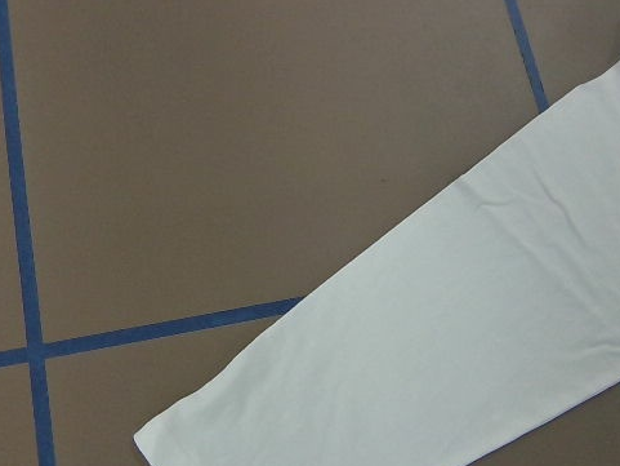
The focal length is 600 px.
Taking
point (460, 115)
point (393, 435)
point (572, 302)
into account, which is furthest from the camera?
point (460, 115)

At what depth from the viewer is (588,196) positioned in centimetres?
46.7

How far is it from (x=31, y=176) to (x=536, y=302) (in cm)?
37.1

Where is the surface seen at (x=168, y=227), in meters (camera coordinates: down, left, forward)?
(-0.004, 0.100, 0.420)

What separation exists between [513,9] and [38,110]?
385mm

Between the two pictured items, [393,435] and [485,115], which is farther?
[485,115]

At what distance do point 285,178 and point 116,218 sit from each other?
4.85 inches

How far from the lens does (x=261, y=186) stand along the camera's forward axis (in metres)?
0.44

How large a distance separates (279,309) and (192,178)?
4.43 inches

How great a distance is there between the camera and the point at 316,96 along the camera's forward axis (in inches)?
18.16

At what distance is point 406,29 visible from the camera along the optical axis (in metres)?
0.49

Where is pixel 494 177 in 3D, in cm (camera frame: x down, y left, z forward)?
(-4.2, -14.0, 46.1)

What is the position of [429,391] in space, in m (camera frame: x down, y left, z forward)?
(0.109, -0.082, 0.411)

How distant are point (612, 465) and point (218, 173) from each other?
1.130 feet

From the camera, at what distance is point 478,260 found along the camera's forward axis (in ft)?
1.45

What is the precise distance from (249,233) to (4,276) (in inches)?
6.56

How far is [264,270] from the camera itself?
0.42 metres

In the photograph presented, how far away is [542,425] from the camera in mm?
416

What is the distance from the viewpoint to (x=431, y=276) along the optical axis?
1.422 ft

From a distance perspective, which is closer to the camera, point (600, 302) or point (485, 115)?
point (600, 302)

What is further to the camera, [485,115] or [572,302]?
[485,115]

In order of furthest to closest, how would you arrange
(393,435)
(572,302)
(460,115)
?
(460,115), (572,302), (393,435)

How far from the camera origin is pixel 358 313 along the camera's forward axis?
16.53 inches
